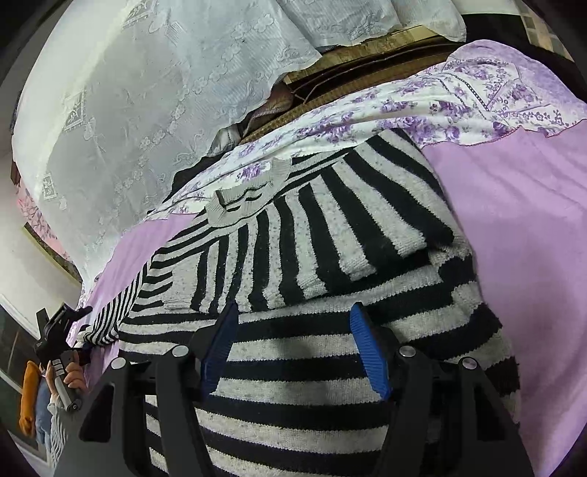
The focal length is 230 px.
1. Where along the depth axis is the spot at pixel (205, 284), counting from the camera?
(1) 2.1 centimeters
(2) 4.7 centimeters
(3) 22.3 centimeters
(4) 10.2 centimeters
(3) 22.3 centimeters
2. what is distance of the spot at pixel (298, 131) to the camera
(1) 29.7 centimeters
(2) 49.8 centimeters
(1) 29.7 centimeters
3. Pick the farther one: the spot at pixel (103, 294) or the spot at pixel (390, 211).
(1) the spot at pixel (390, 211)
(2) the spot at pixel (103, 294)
(2) the spot at pixel (103, 294)
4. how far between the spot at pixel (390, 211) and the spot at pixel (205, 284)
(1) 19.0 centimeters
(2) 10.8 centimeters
(1) 19.0 centimeters
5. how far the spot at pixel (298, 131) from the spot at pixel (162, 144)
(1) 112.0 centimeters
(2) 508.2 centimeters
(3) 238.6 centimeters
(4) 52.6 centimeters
(4) 52.6 centimeters
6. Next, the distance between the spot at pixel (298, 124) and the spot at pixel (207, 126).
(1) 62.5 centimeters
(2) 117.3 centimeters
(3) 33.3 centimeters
(3) 33.3 centimeters
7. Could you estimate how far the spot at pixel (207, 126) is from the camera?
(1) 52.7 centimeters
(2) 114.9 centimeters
(1) 52.7 centimeters
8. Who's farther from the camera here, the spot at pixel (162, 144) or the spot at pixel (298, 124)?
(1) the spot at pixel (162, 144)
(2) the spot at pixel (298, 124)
(1) the spot at pixel (162, 144)
